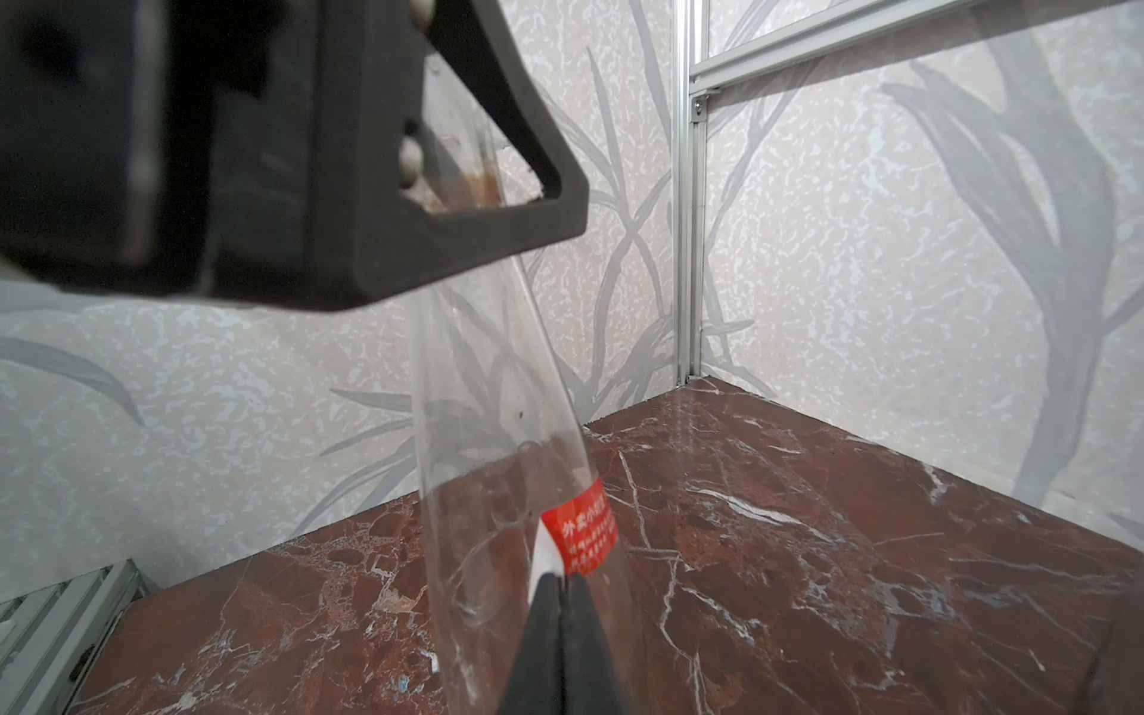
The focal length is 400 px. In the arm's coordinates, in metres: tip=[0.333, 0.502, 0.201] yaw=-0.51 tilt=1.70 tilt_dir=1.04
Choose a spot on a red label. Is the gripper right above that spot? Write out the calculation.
Red label: pixel (584, 526)
Spot straight below the gripper: (561, 589)
Offset right in the image ≈ 0.006 m
Offset up in the image ≈ 0.006 m
Image right, in the arm's axes = (cos(yaw), sin(yaw)) = (cos(-0.51), sin(-0.51)) = (0.873, -0.488)
Image up, in the arm's axes = (-sin(yaw), cos(yaw)) = (0.488, 0.873)
Move = offset right × image right + offset up × image up = 0.006 × (0.873, -0.488) + 0.006 × (0.488, 0.873) = (0.008, 0.002) m
Goal = tip + move = (0.333, 0.502) + (0.008, 0.002) = (0.341, 0.504) m
Length of the move = √(0.008² + 0.002²) = 0.008 m
Lined up (within 0.02 m)? 0.008 < 0.02, so yes
